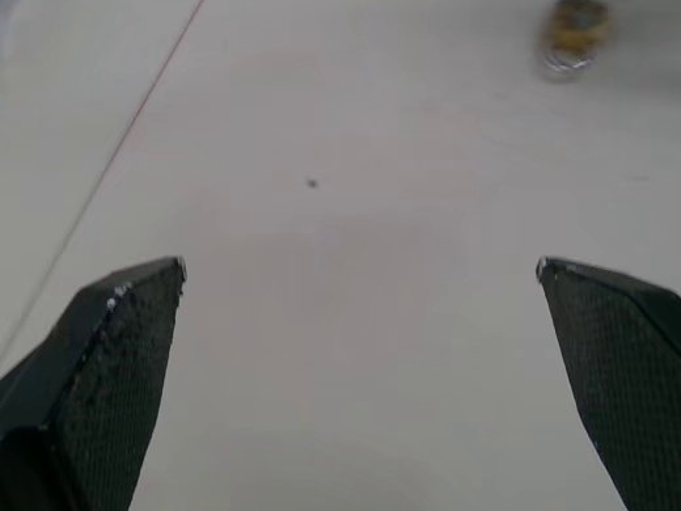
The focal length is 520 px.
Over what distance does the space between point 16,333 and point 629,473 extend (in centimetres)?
20.7

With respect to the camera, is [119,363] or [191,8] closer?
[119,363]

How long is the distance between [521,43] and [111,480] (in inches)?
9.84

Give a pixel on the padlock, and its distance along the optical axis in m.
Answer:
[576, 29], 0.237 m

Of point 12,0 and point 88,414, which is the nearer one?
point 88,414

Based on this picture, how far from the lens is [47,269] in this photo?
21.2 cm

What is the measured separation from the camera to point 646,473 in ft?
0.239

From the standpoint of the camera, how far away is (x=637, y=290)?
0.078 meters

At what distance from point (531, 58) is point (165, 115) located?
7.08 inches

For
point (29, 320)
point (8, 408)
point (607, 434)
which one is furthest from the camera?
point (29, 320)

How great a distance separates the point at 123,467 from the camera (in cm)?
7.0

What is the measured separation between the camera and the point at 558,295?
9.9 cm

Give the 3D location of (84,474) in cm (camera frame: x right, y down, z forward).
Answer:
(-3.1, 2.7, 6.1)

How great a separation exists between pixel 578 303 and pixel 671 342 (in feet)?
0.077

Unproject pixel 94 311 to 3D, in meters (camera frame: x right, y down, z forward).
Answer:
(-0.033, 0.008, 0.068)

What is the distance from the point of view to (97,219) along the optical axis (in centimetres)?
22.4

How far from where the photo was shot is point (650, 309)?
0.074 meters

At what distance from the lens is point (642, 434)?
73mm
